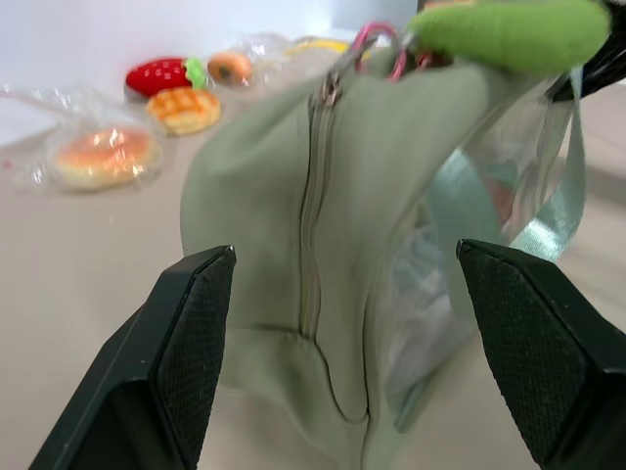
Please estimate how far pixel 610,327 lies from pixel 363,215.
a) 3.1 cm b) 6.4 cm
b)
Work out how far pixel 273,74 is from the camera's viewpoint.
a) 87.8 cm b) 23.9 cm c) 12.5 cm d) 45.9 cm
d)
What is the depth value of pixel 193,324?
a) 4.2 cm b) 7.1 cm c) 12.1 cm
b)
